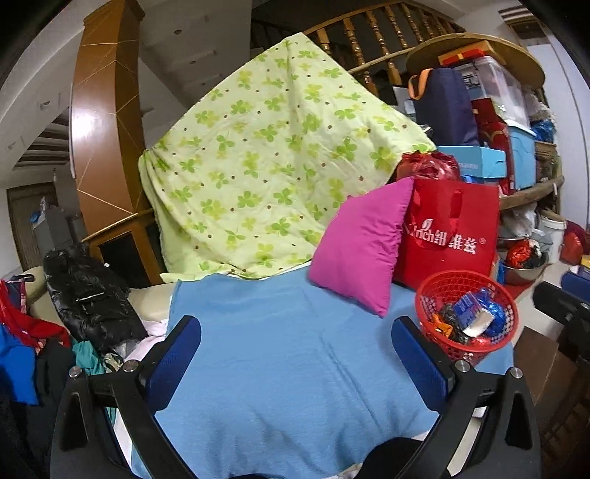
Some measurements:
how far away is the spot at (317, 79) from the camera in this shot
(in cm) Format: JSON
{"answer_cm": 91.2}
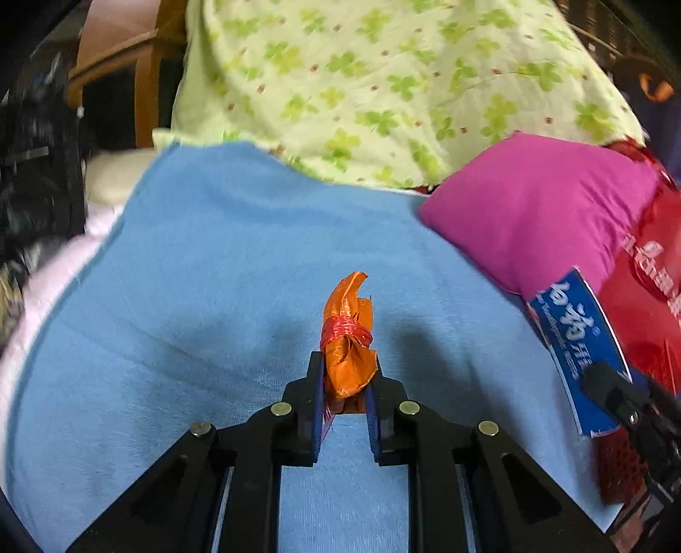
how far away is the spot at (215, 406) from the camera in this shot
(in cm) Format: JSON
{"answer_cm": 17.4}
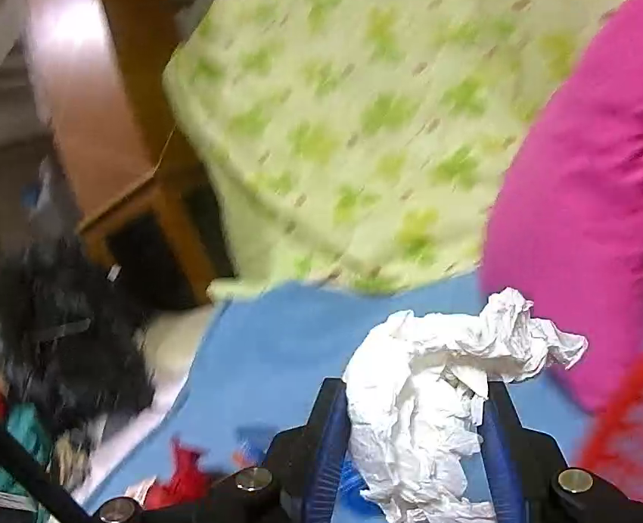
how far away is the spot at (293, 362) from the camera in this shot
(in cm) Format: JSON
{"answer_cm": 72.7}
